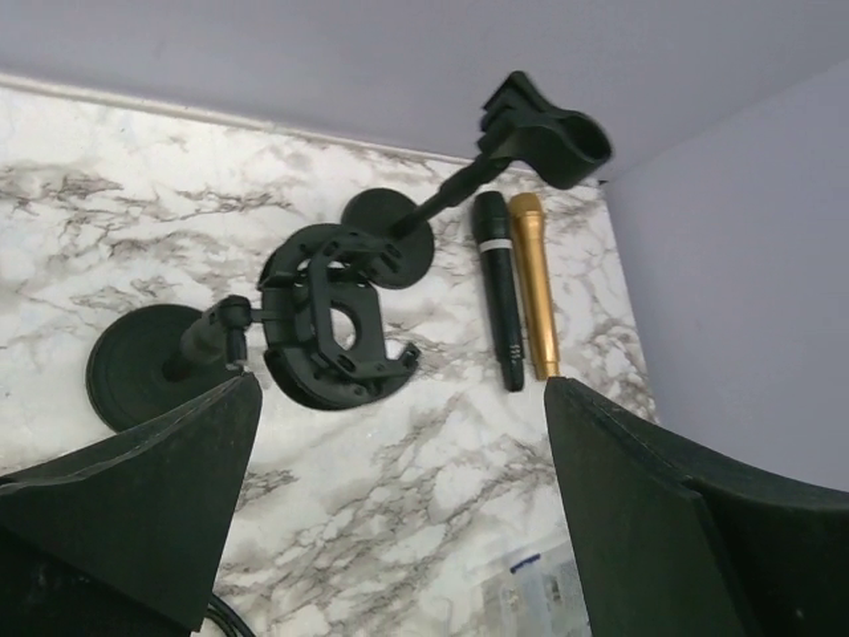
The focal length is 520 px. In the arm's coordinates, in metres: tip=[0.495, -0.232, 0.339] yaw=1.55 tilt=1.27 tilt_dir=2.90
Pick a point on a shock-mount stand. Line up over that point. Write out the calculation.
Shock-mount stand: at (163, 354)
Spot straight below the gripper: (180, 459)
Gap right in the picture ≈ -0.027 m
Gap up in the picture ≈ 0.073 m
Picture right, in the arm's axes = (cos(yaw), sin(yaw)) = (cos(1.55), sin(1.55)) = (0.021, 1.000)
Picture up, in the arm's axes = (-sin(yaw), cos(yaw)) = (-1.000, 0.021)
Move = gap right · picture right + gap up · picture up = -0.027 · (0.021, 1.000) + 0.073 · (-1.000, 0.021) = (-0.074, -0.025) m
Goal = tip + move = (0.495, -0.232) + (-0.074, -0.025) = (0.421, -0.257) m
Length of the move = √((-0.074)² + (-0.025)²) = 0.078 m
Lined up before the move (within 0.02 m)? 0.078 ≥ 0.02, so no
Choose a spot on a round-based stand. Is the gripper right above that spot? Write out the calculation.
Round-based stand: at (376, 209)
Spot straight below the gripper: (180, 459)
Gap right in the picture ≈ 0.146 m
Gap up in the picture ≈ 0.254 m
Picture right, in the arm's axes = (cos(yaw), sin(yaw)) = (cos(1.55), sin(1.55)) = (0.021, 1.000)
Picture up, in the arm's axes = (-sin(yaw), cos(yaw)) = (-1.000, 0.021)
Move = gap right · picture right + gap up · picture up = 0.146 · (0.021, 1.000) + 0.254 · (-1.000, 0.021) = (-0.251, 0.151) m
Goal = tip + move = (0.495, -0.232) + (-0.251, 0.151) = (0.244, -0.081) m
Length of the move = √((-0.251)² + 0.151²) = 0.293 m
Lined up (within 0.02 m)? 0.293 ≥ 0.02, so no
